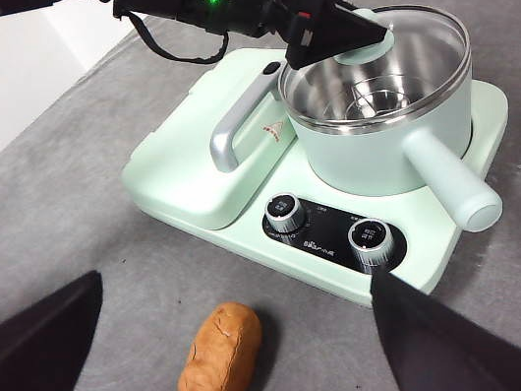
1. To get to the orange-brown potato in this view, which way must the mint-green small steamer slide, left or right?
left
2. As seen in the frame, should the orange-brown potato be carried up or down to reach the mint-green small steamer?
up
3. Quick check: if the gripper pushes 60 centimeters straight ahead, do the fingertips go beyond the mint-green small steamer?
yes
